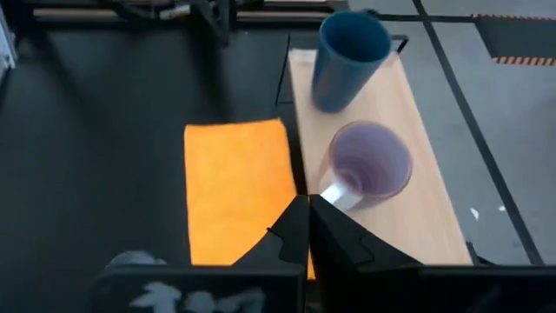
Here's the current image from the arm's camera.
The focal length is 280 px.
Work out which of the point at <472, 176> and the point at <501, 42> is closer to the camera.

The point at <472, 176>

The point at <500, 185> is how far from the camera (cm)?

157 centimetres

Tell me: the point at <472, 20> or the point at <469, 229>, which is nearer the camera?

The point at <469, 229>

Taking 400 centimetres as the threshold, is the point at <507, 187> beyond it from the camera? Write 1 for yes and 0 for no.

0

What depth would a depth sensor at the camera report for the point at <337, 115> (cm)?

43 centimetres

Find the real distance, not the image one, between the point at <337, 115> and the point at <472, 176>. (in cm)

152 centimetres

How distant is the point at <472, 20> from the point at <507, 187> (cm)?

138 centimetres

